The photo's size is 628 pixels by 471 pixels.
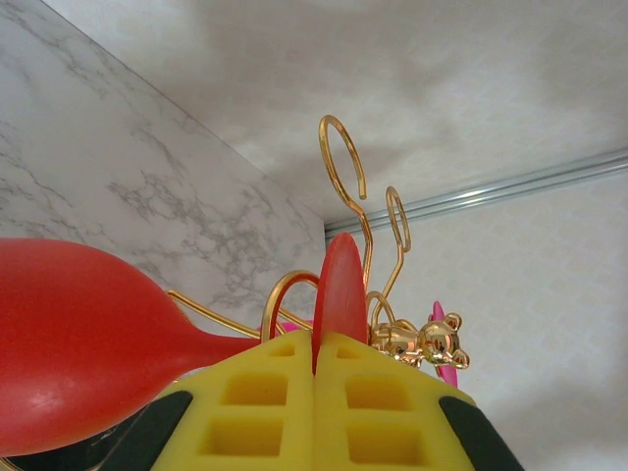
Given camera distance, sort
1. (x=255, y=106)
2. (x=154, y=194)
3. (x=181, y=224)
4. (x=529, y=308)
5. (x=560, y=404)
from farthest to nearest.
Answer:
(x=529, y=308) → (x=560, y=404) → (x=255, y=106) → (x=181, y=224) → (x=154, y=194)

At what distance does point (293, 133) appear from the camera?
2.037ft

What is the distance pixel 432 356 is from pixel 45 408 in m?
0.167

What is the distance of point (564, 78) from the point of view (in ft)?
1.700

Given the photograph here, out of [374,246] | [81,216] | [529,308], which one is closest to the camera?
[81,216]

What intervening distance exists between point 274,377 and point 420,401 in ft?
0.085

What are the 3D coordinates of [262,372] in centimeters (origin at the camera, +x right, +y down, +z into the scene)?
(-0.9, 2.6, 7.1)

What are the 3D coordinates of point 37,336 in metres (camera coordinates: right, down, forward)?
(-0.084, 0.031, 0.116)

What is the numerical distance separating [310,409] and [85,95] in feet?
1.542

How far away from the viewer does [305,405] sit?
6.1cm

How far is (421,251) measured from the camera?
0.861 metres

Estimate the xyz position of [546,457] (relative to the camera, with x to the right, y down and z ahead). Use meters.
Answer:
(0.395, 0.379, 0.644)

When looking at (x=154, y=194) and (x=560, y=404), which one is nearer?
(x=154, y=194)

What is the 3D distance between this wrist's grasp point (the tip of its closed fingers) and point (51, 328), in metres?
0.085

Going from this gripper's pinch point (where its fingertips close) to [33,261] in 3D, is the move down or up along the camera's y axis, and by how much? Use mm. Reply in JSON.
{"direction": "up", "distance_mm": 21}

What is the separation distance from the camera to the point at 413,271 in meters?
0.856

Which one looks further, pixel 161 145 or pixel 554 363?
pixel 554 363

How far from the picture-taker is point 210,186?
0.578 meters

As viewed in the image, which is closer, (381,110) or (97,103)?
(97,103)

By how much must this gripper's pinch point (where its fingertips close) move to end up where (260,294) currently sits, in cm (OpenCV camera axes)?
(-8.7, 7.1, 53.9)

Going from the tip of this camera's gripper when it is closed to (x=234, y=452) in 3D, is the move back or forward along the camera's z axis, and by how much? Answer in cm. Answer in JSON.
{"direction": "back", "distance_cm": 3.5}

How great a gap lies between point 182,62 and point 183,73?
1.7 cm

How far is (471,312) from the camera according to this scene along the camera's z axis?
2.529ft

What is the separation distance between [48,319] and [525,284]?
2.618ft

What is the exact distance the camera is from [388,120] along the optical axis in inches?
23.36

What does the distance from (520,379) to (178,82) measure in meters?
0.751

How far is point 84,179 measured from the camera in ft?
1.298
